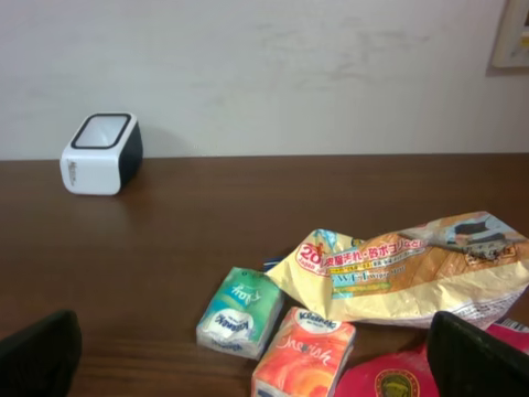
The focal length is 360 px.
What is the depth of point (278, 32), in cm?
52.9
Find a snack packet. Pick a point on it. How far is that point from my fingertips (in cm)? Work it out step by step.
Where the fingertips would meet: at (251, 328), depth ≈ 9.5 cm
Snack packet: at (457, 265), depth ≈ 21.8 cm
Ahead = object depth − fingertip depth = 21.8 − 9.5 = 12.3 cm
Right of the fingertips ≈ 12.6 cm
Down from the fingertips ≈ 0.7 cm
Straight-line distance = √(ahead² + right² + down²) = √(12.3² + 12.6² + 0.7²) = 17.6 cm
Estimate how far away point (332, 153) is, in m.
0.625
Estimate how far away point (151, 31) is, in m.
0.539
